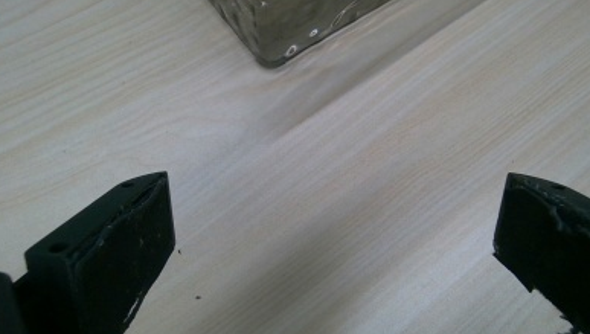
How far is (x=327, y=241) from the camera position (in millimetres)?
162

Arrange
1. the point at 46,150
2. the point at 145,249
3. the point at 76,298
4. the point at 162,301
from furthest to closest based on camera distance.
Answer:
the point at 46,150 → the point at 162,301 → the point at 145,249 → the point at 76,298

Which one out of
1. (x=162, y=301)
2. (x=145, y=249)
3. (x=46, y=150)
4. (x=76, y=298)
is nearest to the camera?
(x=76, y=298)

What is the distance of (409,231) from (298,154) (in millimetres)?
69

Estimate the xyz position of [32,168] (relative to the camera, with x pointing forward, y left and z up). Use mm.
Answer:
(169, 132, -1)

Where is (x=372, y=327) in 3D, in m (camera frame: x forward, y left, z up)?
(0.150, -0.036, -0.073)

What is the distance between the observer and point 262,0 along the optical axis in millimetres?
142

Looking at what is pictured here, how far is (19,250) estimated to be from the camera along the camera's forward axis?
0.156m

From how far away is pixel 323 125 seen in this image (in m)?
0.182

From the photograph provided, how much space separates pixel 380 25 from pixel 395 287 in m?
0.155

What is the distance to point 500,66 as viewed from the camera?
200 millimetres

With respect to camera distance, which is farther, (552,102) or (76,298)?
(552,102)

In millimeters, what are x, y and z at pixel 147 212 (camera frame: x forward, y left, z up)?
(80, 35, -11)

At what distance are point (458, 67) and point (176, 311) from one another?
204 mm

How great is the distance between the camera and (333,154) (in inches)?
6.96

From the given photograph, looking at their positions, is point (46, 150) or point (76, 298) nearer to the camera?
point (76, 298)

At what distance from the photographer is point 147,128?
178mm

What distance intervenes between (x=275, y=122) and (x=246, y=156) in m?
0.025

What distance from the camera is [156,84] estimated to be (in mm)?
187

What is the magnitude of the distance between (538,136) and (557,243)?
146 mm

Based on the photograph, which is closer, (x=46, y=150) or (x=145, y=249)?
(x=145, y=249)

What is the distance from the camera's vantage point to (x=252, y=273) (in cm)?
15.6

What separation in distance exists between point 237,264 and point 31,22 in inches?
7.42
